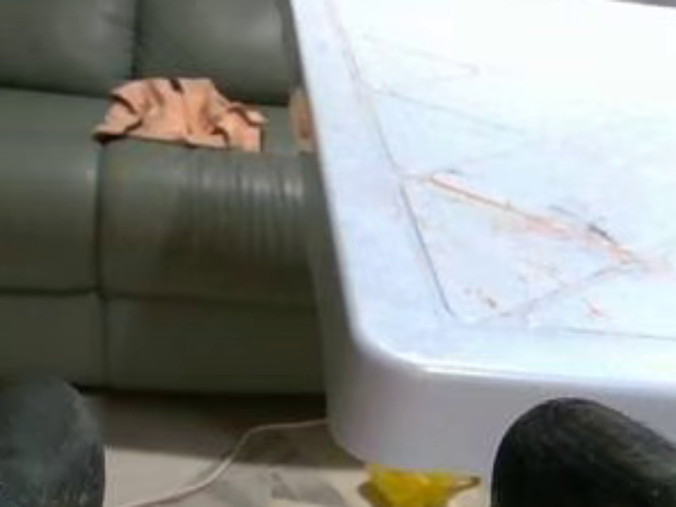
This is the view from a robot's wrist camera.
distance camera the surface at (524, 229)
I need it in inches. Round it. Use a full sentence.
From where the picture was taken, the surface at (524, 229) is about 16 inches away.
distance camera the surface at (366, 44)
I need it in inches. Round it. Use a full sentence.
From where the picture was taken, the surface at (366, 44) is about 28 inches away.
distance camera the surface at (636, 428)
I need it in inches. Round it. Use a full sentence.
From where the picture was taken, the surface at (636, 428) is about 4 inches away.
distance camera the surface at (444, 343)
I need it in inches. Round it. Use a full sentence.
From where the picture was taken, the surface at (444, 343) is about 12 inches away.
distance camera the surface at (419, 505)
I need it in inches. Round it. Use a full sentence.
From where the picture was taken, the surface at (419, 505) is about 51 inches away.
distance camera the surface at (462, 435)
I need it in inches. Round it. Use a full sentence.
From where the picture was taken, the surface at (462, 435) is about 12 inches away.
